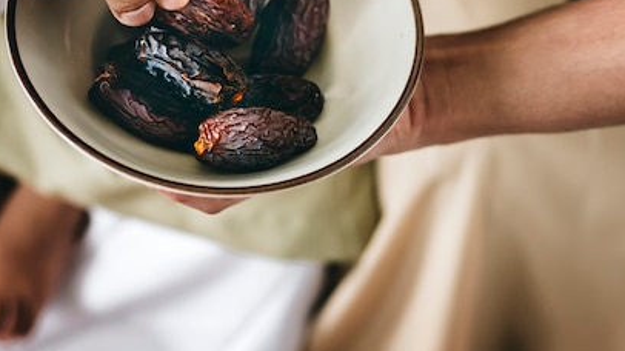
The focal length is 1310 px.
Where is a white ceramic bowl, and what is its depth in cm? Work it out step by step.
Location: (342, 65)
Edges: (25, 90), (419, 28)
Size in pixels = √((419 − 25)² + (90 − 28)²) = 399 px
Real size ≈ 14.5 cm
Depth = focal length × real size / size in pixels = 1310 × 14.5 / 399 = 47.6 cm
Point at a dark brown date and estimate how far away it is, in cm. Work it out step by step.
Location: (253, 139)
Edges: (194, 143), (316, 133)
Size in pixels = √((316 − 194)² + (143 − 133)²) = 122 px
Real size ≈ 4.3 cm
Depth = focal length × real size / size in pixels = 1310 × 4.3 / 122 = 46.2 cm
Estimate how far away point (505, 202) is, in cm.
61.5
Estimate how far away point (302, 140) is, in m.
0.466
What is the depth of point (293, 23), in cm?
49.8
